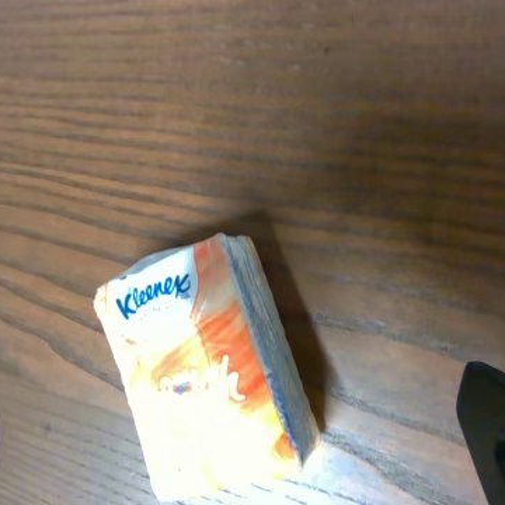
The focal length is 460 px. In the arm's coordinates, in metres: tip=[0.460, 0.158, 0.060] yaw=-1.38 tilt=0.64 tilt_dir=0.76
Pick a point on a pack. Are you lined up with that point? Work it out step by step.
Pack: at (211, 366)
Spot straight below the gripper: (263, 384)
Offset right in the picture ≈ -0.016 m
Offset up in the picture ≈ 0.004 m
Picture right, in the arm's axes = (cos(yaw), sin(yaw)) = (cos(-1.38), sin(-1.38)) = (0.190, -0.982)
Picture up, in the arm's axes = (-sin(yaw), cos(yaw)) = (0.982, 0.190)
Move = offset right * picture right + offset up * picture up = -0.016 * (0.190, -0.982) + 0.004 * (0.982, 0.190) = (0.001, 0.016) m
Target = tip + move = (0.460, 0.158) + (0.001, 0.016) = (0.461, 0.174) m
Length of the move = sqrt(0.001^2 + 0.016^2) = 0.016 m
Lined up (within 0.02 m)? 0.016 < 0.02, so yes
